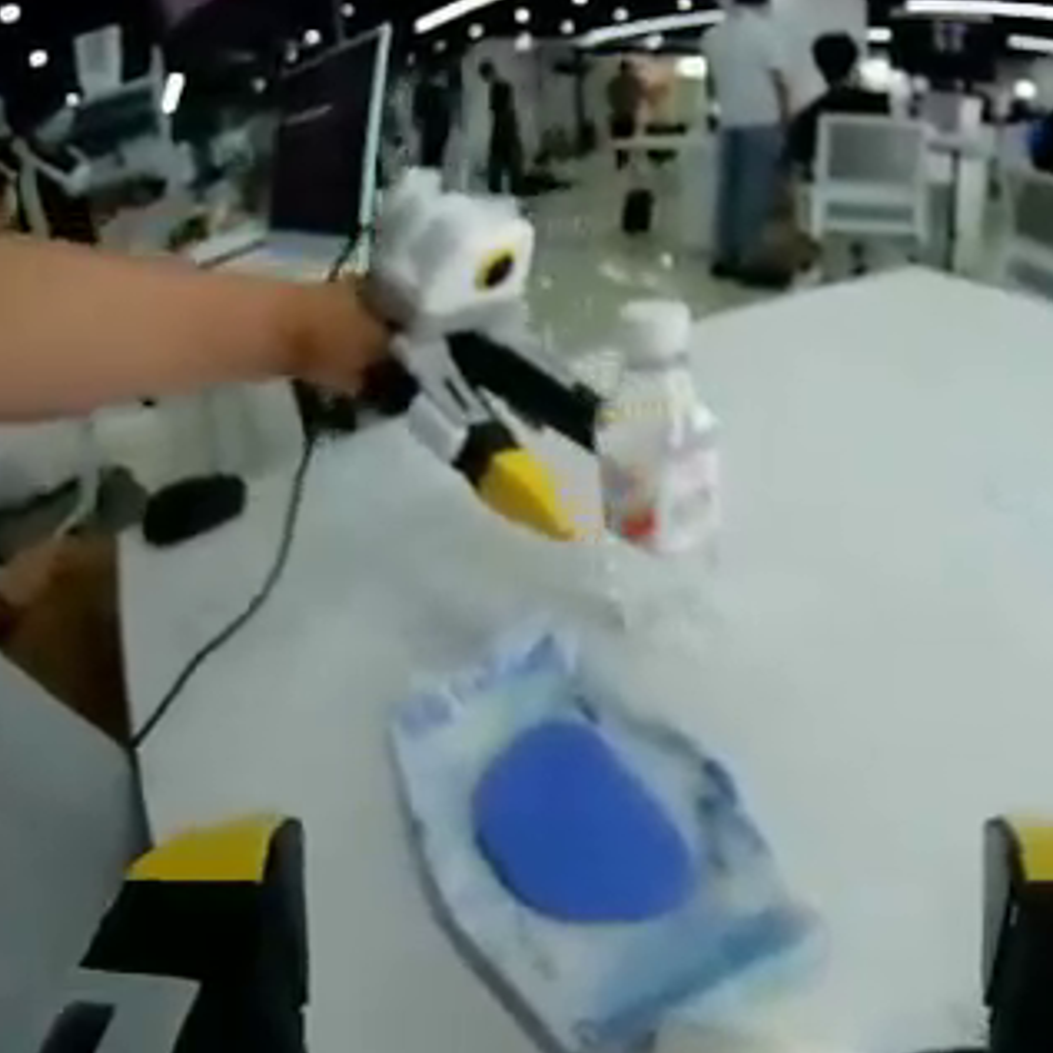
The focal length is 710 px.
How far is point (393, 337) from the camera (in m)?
0.343
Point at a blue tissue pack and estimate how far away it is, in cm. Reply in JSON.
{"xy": [602, 875], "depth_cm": 25.3}
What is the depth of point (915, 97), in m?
2.823
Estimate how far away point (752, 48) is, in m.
2.919
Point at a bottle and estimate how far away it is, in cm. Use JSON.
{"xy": [662, 493], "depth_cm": 32.9}
